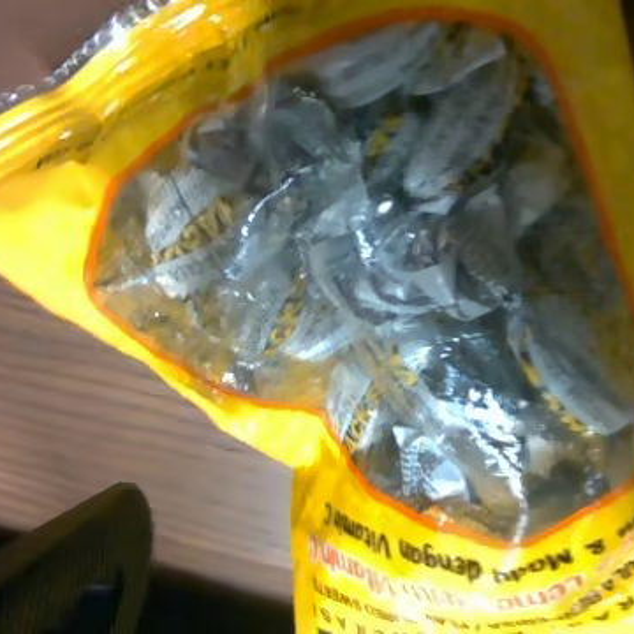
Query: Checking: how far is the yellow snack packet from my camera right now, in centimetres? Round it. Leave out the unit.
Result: 8
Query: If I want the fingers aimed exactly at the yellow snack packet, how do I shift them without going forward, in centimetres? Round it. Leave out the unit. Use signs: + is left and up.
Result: +1, +5
